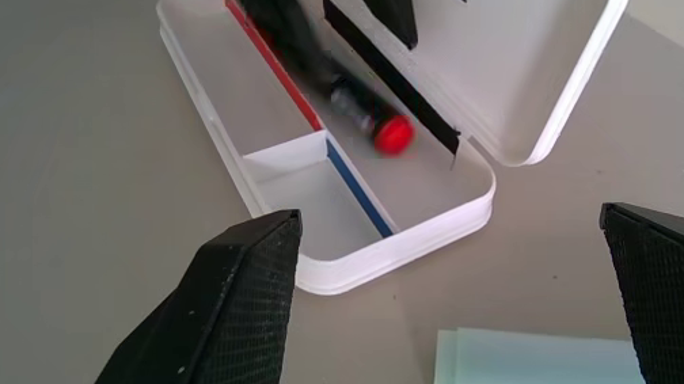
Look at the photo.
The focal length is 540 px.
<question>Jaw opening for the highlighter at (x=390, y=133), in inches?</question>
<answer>0.6</answer>
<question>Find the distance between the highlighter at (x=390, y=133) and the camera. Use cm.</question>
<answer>21.4</answer>
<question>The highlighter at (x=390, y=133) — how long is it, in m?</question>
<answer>0.043</answer>
